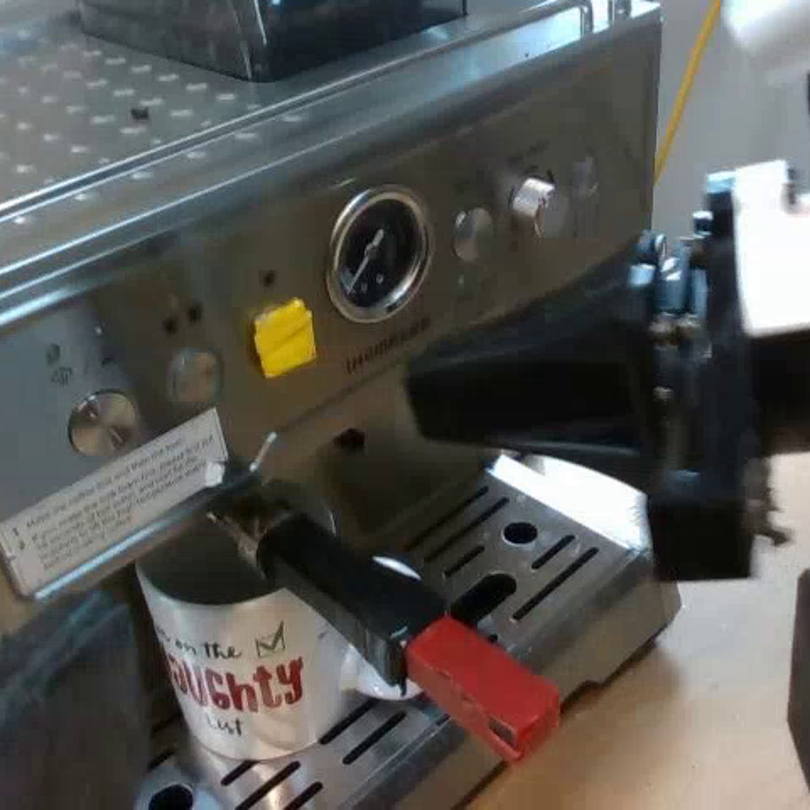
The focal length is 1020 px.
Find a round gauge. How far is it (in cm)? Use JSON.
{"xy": [380, 245], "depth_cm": 33.3}
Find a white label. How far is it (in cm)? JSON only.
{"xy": [64, 530], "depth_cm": 28.1}
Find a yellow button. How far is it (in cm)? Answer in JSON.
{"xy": [282, 328], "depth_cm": 30.9}
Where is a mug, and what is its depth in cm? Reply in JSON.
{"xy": [264, 675], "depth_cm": 41.6}
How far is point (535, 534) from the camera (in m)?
0.56
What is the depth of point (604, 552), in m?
0.54
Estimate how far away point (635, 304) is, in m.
0.25
